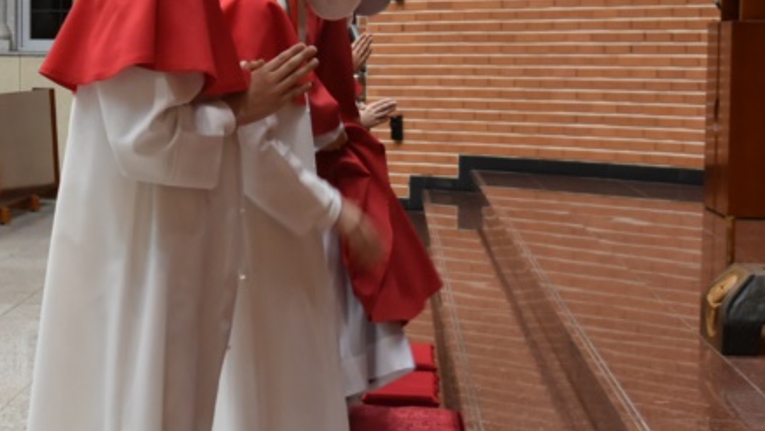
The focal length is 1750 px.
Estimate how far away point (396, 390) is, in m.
5.063
